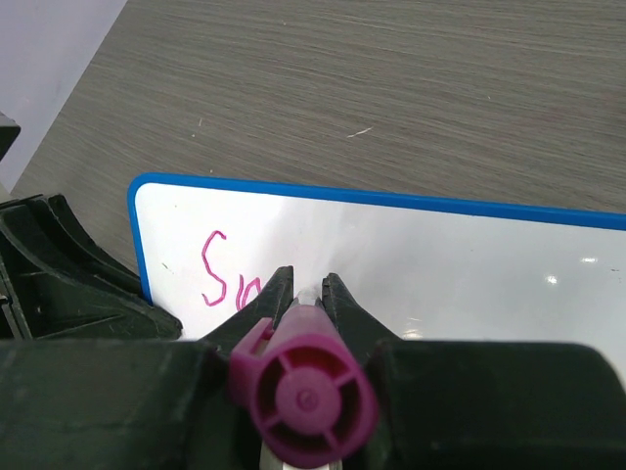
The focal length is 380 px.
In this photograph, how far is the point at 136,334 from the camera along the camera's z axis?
24.2cm

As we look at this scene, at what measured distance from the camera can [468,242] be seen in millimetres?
167

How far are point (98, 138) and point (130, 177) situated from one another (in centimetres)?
9.0

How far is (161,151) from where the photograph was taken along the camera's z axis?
43.3cm

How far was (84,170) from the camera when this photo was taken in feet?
1.54

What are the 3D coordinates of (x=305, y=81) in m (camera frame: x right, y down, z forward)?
(-0.009, -0.156, 0.392)

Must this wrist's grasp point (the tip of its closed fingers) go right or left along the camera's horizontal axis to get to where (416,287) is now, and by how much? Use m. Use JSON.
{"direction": "right", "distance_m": 0.051}

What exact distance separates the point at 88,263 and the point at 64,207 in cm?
4.4

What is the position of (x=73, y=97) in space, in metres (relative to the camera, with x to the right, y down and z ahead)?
(-0.329, -0.187, 0.518)

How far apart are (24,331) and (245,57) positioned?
344 millimetres

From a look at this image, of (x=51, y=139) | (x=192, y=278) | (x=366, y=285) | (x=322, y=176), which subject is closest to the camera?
(x=366, y=285)

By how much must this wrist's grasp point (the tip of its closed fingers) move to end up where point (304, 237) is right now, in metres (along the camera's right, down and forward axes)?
(-0.002, -0.017, 0.043)

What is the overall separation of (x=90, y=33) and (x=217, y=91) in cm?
27.0

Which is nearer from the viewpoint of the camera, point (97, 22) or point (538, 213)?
point (538, 213)

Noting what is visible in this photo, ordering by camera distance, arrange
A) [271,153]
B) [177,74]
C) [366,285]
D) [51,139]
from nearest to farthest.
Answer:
[366,285] < [271,153] < [177,74] < [51,139]

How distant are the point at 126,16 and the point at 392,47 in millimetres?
394

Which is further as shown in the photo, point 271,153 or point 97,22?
point 97,22

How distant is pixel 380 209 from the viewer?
0.17 m

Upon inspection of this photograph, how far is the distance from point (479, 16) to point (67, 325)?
0.41 metres

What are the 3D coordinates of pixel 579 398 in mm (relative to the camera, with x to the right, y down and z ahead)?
(22, 14, 32)

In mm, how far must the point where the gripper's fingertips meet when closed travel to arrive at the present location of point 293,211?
50

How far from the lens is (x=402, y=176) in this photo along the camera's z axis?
32.9 centimetres

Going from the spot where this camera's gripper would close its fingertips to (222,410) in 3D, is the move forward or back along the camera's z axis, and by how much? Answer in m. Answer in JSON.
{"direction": "back", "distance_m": 0.102}

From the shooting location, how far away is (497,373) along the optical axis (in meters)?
0.03

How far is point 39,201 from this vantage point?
24.0 centimetres

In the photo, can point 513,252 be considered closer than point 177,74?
Yes

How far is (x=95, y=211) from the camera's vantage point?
1.454 ft
